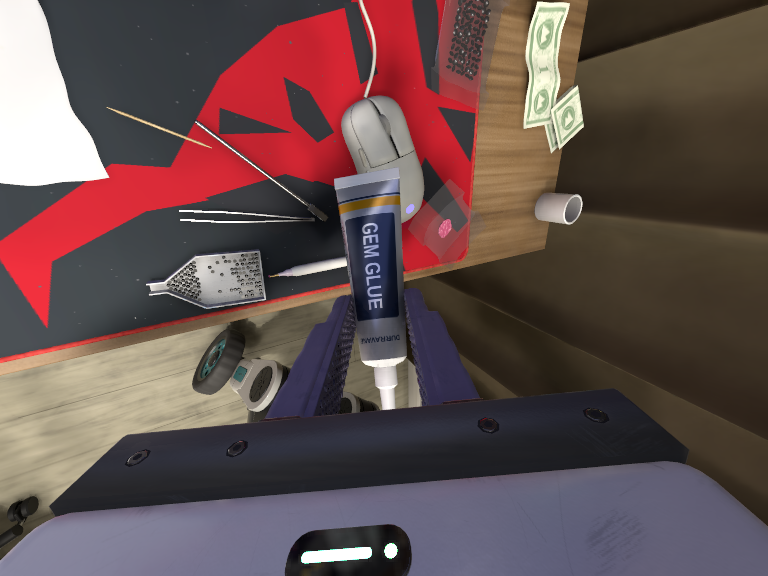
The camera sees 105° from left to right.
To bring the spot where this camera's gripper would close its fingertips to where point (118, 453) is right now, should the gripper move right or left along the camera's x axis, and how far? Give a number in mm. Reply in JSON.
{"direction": "left", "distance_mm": 62}

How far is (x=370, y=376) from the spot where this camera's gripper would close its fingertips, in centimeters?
126.4

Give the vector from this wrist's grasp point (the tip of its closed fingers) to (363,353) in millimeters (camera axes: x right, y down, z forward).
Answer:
(-10, 29, -17)

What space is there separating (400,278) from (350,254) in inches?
1.55

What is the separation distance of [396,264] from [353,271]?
3.0 cm

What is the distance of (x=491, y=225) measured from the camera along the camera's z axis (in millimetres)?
415

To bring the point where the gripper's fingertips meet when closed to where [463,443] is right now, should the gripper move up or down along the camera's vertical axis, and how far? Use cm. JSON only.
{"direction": "down", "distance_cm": 1.9}

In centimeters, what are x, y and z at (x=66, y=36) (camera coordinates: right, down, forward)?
(-20.1, -15.9, 18.6)

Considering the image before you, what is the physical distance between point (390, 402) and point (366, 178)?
159 mm

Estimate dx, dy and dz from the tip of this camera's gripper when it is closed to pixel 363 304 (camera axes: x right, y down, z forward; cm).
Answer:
(-1.1, -0.3, -1.4)

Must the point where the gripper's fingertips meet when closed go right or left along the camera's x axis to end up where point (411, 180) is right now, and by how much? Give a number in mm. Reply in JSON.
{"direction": "right", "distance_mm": 30}

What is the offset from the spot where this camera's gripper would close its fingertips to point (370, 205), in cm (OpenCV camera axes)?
(-0.7, -7.3, 0.4)

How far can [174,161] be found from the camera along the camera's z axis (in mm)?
230

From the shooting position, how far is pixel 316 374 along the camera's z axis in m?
0.11

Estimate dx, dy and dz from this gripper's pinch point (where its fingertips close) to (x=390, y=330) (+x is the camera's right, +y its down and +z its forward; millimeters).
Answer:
(7, 13, -20)

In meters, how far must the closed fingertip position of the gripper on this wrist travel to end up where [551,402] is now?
0.14

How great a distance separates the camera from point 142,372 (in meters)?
0.94

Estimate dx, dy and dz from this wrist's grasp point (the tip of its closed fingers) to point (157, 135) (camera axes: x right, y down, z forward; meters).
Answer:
(-0.167, -0.128, 0.013)

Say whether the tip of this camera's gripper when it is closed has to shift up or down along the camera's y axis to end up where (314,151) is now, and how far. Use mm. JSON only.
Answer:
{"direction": "up", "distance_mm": 141}

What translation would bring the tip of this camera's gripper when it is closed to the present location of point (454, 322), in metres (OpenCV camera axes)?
(0.230, 0.097, 0.739)
